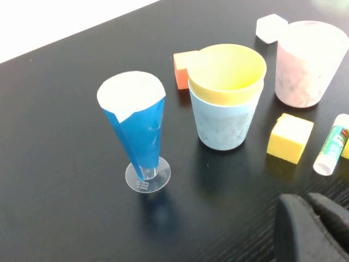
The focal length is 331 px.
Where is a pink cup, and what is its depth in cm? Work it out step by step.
Pixel: (311, 61)
Edge pixels: (277, 47), (332, 77)
Apparent span = √((332 - 277)² + (77 - 47)²) = 63 px
True span ≈ 7.5 cm
Distance from the camera = focal length · true span / apparent span = 331 · 7.5 / 63 = 39.4 cm
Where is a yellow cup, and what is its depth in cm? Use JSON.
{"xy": [226, 71], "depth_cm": 37.1}
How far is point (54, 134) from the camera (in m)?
0.436
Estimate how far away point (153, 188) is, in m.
0.366
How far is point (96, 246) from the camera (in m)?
0.327
